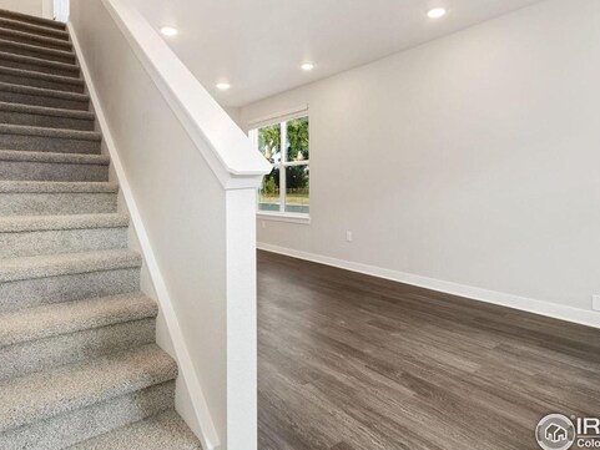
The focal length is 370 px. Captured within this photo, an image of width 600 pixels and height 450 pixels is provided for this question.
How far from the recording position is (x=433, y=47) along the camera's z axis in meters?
3.65

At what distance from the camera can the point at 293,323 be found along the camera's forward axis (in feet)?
9.29

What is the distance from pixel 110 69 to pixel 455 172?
305 centimetres

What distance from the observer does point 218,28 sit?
335 cm

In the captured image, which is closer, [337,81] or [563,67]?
[563,67]

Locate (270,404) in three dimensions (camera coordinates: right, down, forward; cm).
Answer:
(-14, 85, 178)

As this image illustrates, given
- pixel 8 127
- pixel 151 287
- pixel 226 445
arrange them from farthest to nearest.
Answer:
pixel 8 127 → pixel 151 287 → pixel 226 445

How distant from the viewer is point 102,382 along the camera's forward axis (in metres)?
1.24

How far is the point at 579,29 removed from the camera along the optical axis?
8.97 ft

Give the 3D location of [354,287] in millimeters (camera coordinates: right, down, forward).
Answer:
(565, 638, 3858)

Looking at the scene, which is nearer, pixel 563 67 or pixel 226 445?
pixel 226 445

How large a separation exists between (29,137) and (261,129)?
4.35 meters

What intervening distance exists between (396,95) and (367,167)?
87 centimetres

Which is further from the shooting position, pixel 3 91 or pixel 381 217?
pixel 381 217

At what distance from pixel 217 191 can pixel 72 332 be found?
80 centimetres

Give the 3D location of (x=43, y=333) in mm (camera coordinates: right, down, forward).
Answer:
(-908, 381, 1291)

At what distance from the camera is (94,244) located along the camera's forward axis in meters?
1.77

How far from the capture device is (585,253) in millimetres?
2813

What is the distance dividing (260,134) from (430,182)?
11.5 feet

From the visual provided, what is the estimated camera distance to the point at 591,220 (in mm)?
2770

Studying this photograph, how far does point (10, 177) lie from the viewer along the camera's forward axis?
202cm

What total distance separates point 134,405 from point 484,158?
327 cm

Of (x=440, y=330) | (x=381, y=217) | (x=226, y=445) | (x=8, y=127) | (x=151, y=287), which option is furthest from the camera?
(x=381, y=217)
